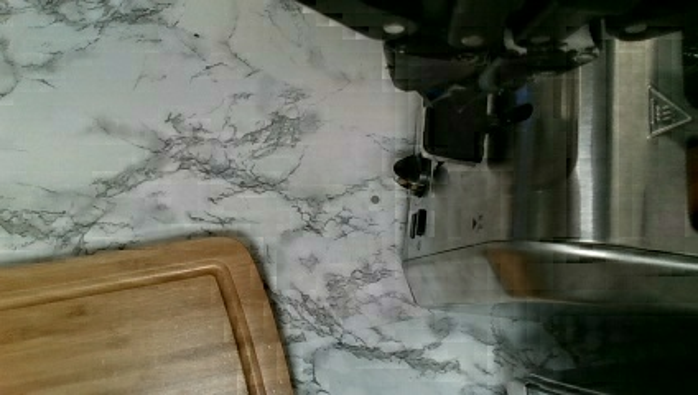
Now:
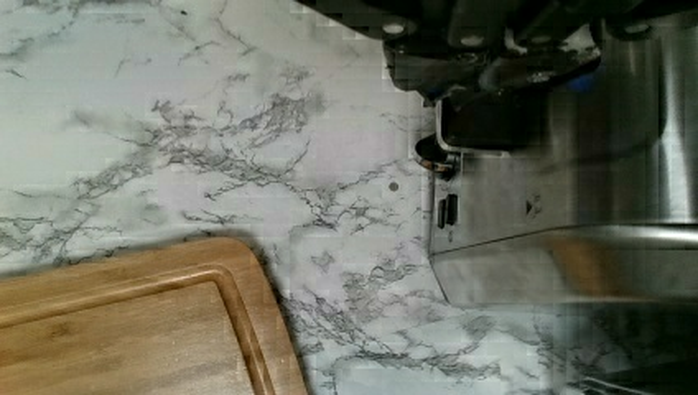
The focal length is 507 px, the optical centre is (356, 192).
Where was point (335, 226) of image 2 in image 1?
[321, 232]
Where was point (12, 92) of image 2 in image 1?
[41, 100]
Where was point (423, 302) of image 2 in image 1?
[396, 302]
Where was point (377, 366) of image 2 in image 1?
[352, 356]
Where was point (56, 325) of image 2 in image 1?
[74, 306]
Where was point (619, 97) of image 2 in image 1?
[543, 143]
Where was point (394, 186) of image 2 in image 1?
[375, 199]
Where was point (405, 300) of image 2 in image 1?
[380, 300]
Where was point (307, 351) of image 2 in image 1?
[291, 340]
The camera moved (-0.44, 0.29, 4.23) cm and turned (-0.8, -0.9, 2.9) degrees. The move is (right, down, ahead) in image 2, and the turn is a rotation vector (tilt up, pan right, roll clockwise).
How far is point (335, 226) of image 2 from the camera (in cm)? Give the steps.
Same point in image 1: (321, 232)
Lens distortion: small
With the camera's turn undone = (321, 232) rotated by (0.8, 0.9, -2.9) degrees = (331, 226)
Disparity in x = 331 − 335 = -4 px, too small to triangulate
Estimated depth ≈ 31.0 cm
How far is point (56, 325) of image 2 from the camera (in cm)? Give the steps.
Same point in image 1: (74, 306)
Lens distortion: small
With the camera's turn undone = (74, 306) rotated by (0.8, 0.9, -2.9) degrees = (91, 311)
Disparity in x = 91 − 56 = 35 px
Pixels from centre = 91 − 356 = -265 px
Depth = (focal length × move right − pixels from centre × move ahead) ÷ disparity = (507 × (-0.44) − (-265) × 4.23) ÷ 35 = (-223.08 − (-1120.95)) ÷ 35 = 897.87 ÷ 35 = 25.7 cm
